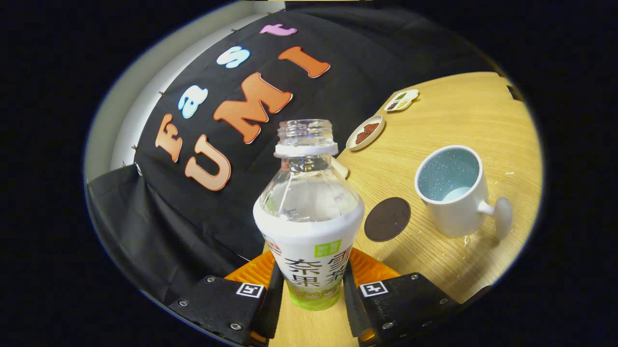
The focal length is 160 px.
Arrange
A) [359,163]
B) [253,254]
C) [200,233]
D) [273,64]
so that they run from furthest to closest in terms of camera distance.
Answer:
[253,254], [200,233], [273,64], [359,163]

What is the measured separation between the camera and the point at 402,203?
25.3 centimetres

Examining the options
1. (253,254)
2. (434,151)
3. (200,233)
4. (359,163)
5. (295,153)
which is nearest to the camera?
(295,153)

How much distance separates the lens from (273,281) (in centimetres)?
8.4

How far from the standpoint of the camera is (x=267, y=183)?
2.479 feet

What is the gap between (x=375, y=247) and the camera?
23.6 cm

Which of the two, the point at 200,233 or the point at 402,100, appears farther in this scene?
the point at 200,233

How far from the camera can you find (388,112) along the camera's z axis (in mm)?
531

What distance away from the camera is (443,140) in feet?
0.82

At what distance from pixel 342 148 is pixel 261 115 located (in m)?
0.43

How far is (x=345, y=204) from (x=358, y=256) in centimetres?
7.5

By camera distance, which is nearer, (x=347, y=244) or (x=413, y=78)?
(x=347, y=244)

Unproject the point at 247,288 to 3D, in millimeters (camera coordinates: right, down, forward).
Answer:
(-39, 75, 66)

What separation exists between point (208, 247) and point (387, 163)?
0.98 m

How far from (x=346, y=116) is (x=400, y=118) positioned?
1.061 feet

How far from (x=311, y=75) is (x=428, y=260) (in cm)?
90.5

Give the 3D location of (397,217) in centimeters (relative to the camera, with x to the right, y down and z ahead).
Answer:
(15.0, 7.6, 24.5)

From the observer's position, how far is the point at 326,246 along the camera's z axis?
0.07 m

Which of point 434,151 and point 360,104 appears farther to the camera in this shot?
point 360,104

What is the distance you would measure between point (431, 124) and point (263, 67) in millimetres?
829

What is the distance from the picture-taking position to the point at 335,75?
2.134 feet

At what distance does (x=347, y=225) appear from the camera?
0.242 feet

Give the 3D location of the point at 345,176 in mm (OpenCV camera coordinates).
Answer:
(96, -12, 464)
